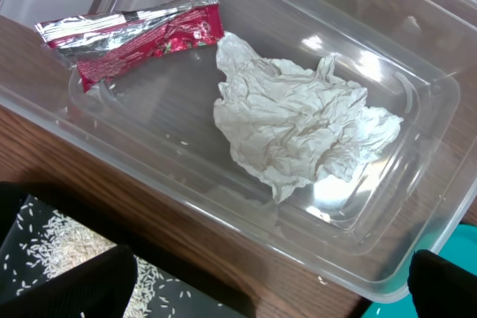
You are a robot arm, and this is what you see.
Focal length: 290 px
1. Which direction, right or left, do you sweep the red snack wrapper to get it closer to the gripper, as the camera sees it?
right
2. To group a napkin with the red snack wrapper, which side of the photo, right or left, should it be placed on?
left
